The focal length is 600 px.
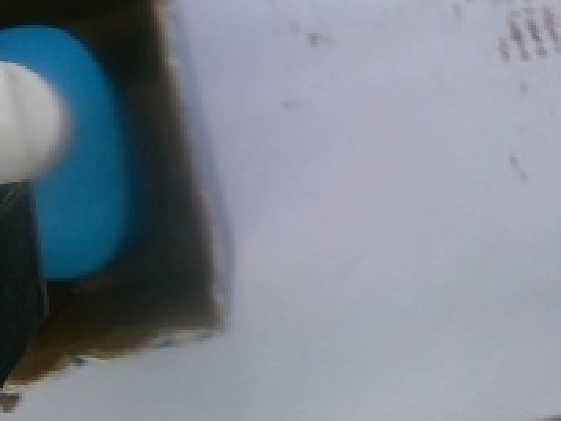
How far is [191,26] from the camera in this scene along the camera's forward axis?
1.133ft

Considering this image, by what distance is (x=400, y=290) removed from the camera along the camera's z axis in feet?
1.22

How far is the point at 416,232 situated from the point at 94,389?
217 mm

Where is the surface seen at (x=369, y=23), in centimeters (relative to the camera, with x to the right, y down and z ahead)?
(5.4, -11.3, 35.5)

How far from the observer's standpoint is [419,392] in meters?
0.38

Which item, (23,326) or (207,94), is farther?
(207,94)

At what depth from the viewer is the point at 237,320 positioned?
0.37 m

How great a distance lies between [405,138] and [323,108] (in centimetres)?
5.4

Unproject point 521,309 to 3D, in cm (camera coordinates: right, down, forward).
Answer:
(14.8, 6.0, 38.1)

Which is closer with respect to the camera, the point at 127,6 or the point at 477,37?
the point at 127,6

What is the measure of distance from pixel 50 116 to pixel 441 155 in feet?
0.86

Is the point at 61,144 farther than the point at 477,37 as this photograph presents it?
No

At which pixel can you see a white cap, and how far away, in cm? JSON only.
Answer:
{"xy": [4, 119], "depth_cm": 14.8}

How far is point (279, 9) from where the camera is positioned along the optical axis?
13.75 inches

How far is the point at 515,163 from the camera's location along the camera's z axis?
37.1 centimetres

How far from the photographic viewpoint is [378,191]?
14.38 inches

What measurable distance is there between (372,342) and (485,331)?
71 millimetres

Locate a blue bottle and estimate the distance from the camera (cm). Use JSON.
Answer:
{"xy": [61, 166], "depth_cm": 17.1}

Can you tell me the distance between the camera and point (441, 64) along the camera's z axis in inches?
14.22
